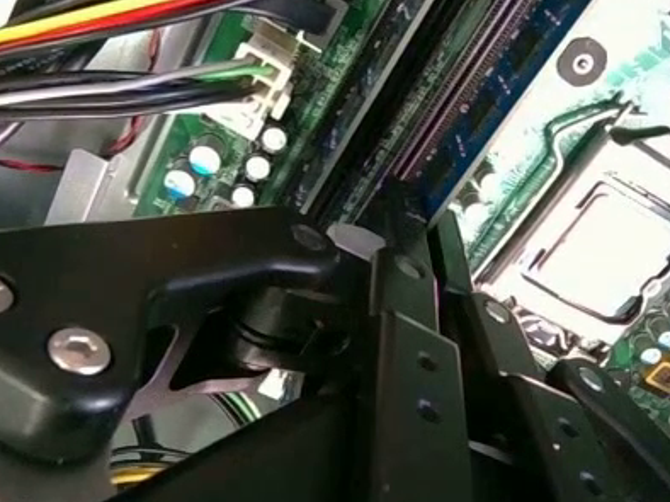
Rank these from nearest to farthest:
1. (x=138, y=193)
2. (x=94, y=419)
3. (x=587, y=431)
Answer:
(x=94, y=419)
(x=587, y=431)
(x=138, y=193)

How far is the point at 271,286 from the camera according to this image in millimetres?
105

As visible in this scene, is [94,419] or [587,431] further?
[587,431]

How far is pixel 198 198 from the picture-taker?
182 mm

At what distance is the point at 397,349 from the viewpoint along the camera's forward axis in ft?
0.304

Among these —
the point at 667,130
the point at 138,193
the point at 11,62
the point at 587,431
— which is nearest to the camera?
the point at 587,431

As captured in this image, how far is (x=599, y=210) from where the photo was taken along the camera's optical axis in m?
0.176

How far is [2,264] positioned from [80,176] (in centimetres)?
11.7

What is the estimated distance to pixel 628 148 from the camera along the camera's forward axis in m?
0.168

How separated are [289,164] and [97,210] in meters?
0.063

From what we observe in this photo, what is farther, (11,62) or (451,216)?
(451,216)

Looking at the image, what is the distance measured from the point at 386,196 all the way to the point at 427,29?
4.0 centimetres

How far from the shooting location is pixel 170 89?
5.02 inches

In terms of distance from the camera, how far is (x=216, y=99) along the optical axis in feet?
0.441

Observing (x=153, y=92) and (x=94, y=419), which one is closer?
(x=94, y=419)

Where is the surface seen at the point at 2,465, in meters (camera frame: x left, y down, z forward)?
(0.033, 0.021, 0.068)

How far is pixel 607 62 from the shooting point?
0.530ft

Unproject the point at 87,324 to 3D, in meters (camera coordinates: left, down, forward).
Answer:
(0.028, 0.008, 0.076)

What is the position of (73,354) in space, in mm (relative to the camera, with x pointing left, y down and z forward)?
(27, 11, 71)

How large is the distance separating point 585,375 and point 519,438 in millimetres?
34

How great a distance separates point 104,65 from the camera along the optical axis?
0.178 m

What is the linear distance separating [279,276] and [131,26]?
0.049 meters

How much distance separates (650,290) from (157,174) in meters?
0.141
